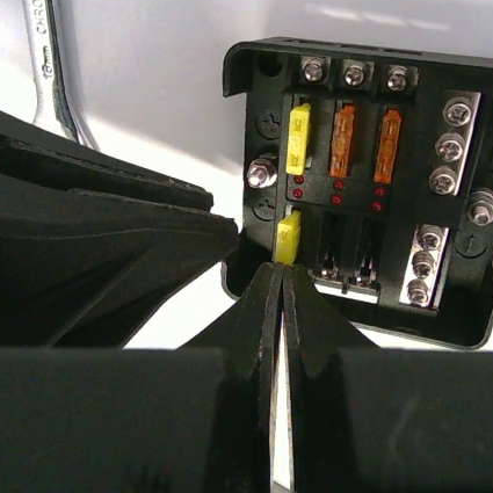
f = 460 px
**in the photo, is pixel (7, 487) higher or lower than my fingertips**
Lower

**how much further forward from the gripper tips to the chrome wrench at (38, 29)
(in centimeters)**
7.9cm

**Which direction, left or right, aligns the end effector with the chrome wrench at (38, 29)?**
Left

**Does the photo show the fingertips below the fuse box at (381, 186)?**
Yes

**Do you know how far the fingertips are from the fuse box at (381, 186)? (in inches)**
1.8in

